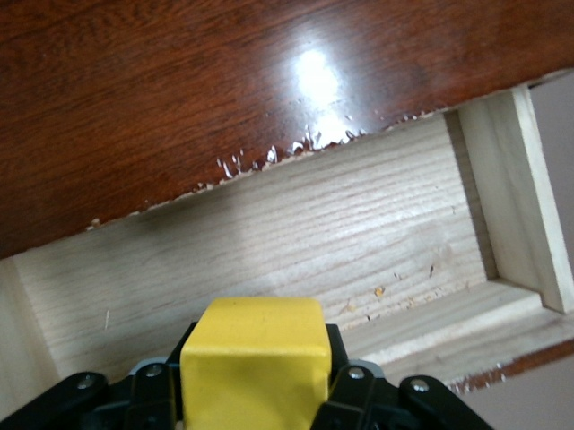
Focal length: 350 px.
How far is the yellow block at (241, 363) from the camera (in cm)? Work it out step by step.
Real size ≈ 4.9 cm
Edges: (181, 363), (330, 363)
Size in pixels = 330 − 181 = 149 px
Depth = focal length × real size ÷ size in pixels = 350 × 4.9 ÷ 149 = 11.5 cm
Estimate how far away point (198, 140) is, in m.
0.136
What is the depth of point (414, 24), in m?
0.141
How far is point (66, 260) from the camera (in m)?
0.216
